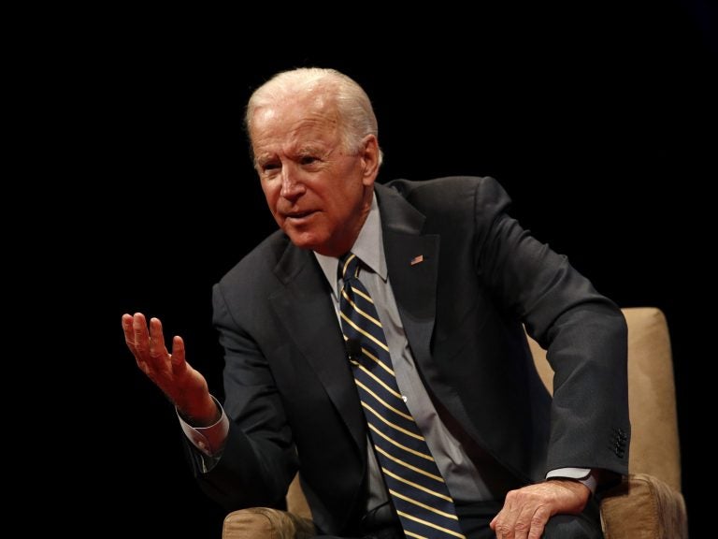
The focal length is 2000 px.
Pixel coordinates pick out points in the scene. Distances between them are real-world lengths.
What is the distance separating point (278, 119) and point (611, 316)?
0.90 meters

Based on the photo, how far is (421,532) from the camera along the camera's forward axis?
4520mm

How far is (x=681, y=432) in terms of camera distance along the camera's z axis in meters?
6.60

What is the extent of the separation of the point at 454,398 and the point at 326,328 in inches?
15.2

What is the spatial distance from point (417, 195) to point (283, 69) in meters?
1.46

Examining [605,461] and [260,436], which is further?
[260,436]

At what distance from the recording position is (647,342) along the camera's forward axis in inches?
210

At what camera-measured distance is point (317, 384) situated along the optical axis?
4793mm

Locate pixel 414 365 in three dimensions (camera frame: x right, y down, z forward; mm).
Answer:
(132, 227, 4746)

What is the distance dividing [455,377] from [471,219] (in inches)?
16.3

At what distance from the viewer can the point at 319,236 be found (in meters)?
4.68

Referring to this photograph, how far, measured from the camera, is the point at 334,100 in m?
4.73

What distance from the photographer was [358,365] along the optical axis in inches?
188

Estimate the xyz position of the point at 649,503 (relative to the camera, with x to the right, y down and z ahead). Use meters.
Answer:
(0.59, 0.47, 4.05)

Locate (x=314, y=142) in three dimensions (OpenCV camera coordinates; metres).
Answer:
(-0.10, -0.29, 4.64)

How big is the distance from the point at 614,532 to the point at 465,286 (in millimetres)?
899

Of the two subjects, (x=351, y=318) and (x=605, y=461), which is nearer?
(x=605, y=461)

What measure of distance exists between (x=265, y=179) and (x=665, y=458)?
1.31m

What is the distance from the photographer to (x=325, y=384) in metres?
4.75

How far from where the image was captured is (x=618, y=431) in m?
4.17
